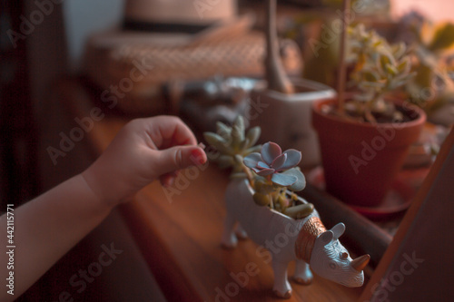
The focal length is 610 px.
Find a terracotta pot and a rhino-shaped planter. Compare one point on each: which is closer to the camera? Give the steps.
Terracotta pot: pixel (363, 153), depth ≈ 60.4 cm
Rhino-shaped planter: pixel (290, 240), depth ≈ 48.6 cm
Comparison: 48.6 < 60.4
Answer: rhino-shaped planter
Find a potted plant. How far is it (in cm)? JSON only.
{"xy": [369, 121], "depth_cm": 62.7}
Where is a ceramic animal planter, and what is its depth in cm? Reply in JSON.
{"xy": [278, 210], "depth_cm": 51.2}
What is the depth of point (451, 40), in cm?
67.8
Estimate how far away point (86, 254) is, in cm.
72.9
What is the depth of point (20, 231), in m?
0.521
